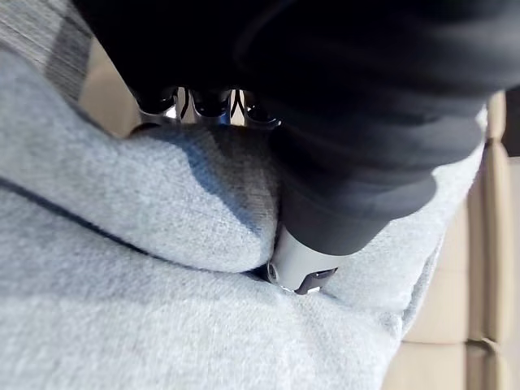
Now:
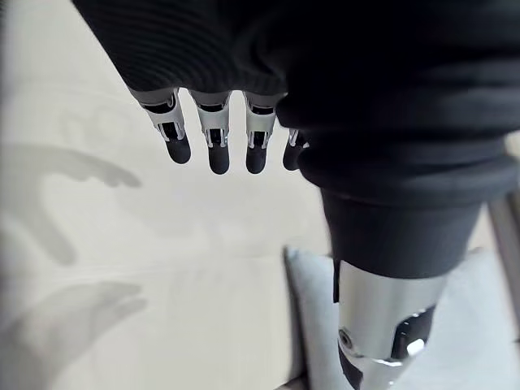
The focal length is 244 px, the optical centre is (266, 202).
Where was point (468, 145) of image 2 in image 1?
on the gripper
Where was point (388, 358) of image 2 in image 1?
on the gripper
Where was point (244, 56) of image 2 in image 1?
on the gripper
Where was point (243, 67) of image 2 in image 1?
on the gripper
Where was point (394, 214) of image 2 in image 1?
on the gripper
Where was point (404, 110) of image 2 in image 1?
on the gripper
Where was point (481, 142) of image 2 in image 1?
on the gripper
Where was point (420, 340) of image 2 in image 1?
on the gripper
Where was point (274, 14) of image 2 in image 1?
on the gripper
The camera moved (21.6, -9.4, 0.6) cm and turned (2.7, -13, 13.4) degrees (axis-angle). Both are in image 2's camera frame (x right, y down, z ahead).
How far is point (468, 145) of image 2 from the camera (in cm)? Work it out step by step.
In image 1: it moves with the camera, so can't triangulate
Depth by eye ≈ 4.8 cm
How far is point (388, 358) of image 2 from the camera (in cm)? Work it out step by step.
In image 1: it moves with the camera, so can't triangulate
Depth by eye ≈ 8.1 cm
